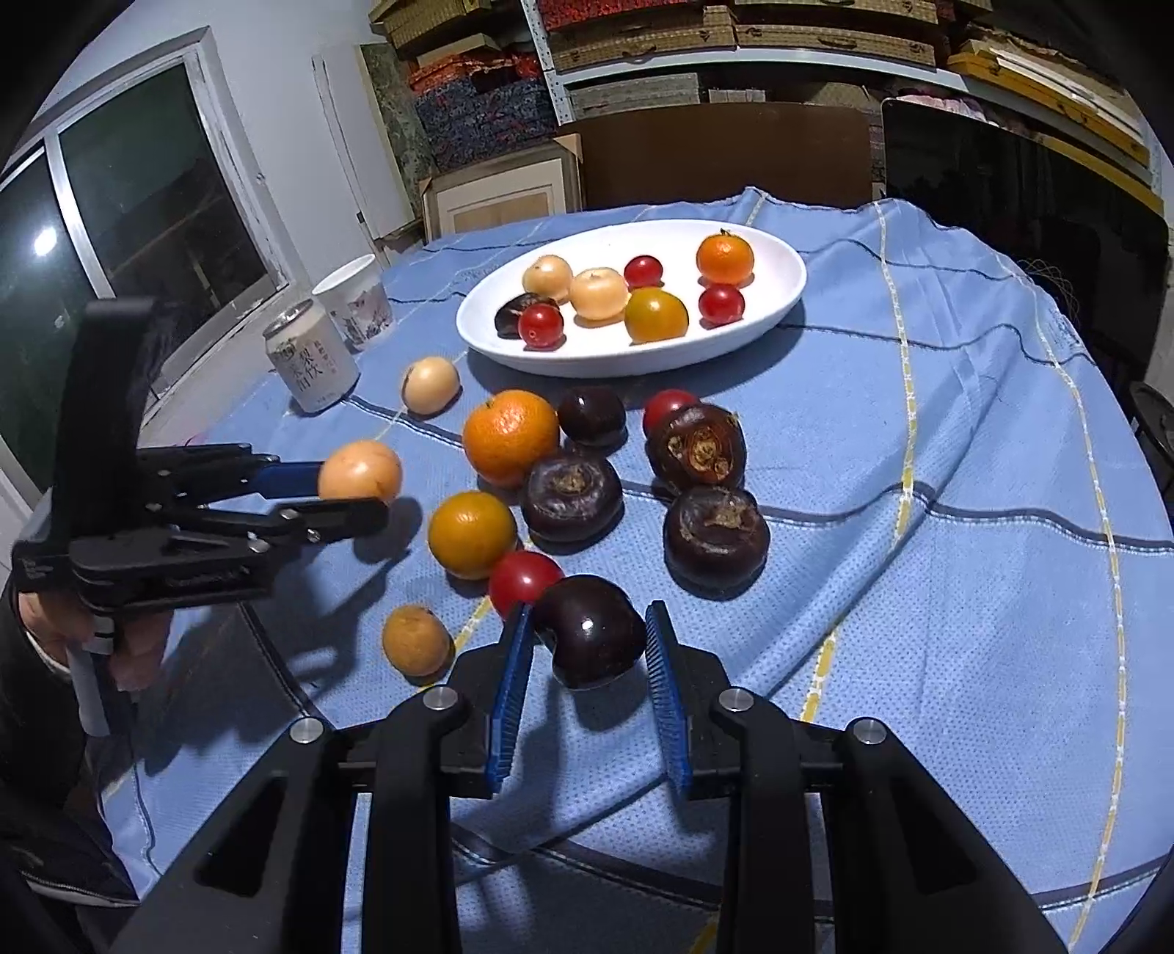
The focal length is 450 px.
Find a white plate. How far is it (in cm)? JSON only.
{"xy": [629, 243], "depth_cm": 37.9}
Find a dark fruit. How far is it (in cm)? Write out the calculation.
Location: (585, 617)
Endpoints: (566, 577), (612, 680)
Size in the image = sqrt((612 - 566)^2 + (680 - 577)^2) = 113 px
Physical size ≈ 3.0 cm
Depth = focal length * physical size / size in the image = 450 * 3.0 / 113 = 11.9 cm
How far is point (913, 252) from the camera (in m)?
0.322
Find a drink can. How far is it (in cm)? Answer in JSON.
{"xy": [307, 352], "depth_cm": 30.3}
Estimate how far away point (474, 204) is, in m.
1.254
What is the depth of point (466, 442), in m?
0.206
